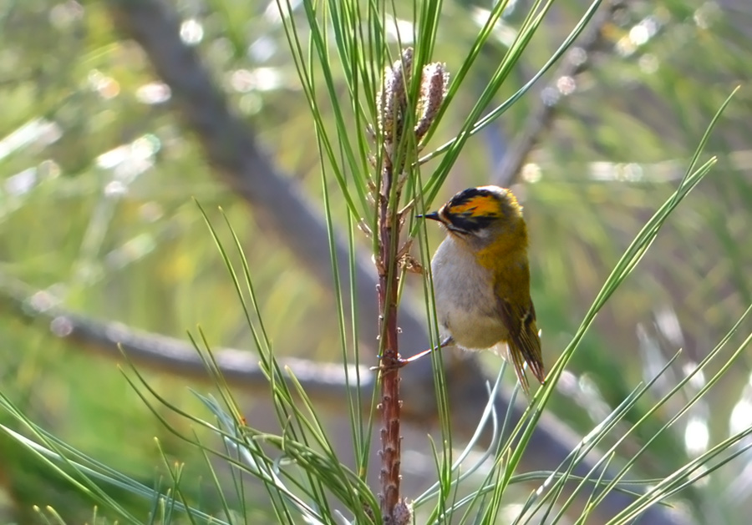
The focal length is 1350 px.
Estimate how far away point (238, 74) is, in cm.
56.5
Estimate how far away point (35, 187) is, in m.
0.503
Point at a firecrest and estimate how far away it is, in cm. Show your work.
Pixel: (487, 278)
Edge pixels: (467, 189), (525, 391)
Apparent size = √((525 − 467)² + (391 − 189)²) = 210 px
True size ≈ 7.2 cm
Depth = focal length × true size ÷ apparent size = 1350 × 7.2 ÷ 210 = 46.3 cm
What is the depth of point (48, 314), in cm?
50.7
